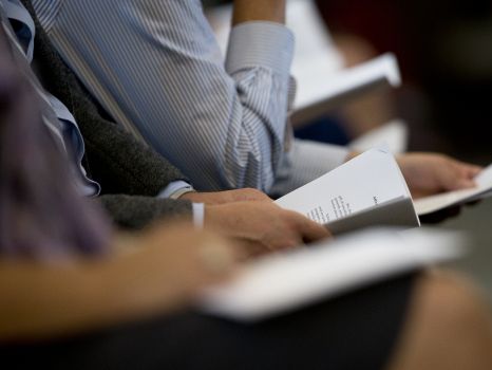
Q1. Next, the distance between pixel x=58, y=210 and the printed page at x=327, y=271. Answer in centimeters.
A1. The distance is about 28cm.

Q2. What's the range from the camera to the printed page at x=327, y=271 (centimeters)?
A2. About 115cm from the camera.

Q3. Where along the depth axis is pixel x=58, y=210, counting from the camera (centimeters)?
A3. Roughly 124cm.

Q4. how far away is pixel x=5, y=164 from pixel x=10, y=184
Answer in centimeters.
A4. Just about 2cm.

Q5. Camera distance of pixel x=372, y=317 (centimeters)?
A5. 120cm, roughly.

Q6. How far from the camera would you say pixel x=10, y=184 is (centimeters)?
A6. I'd estimate 123cm.

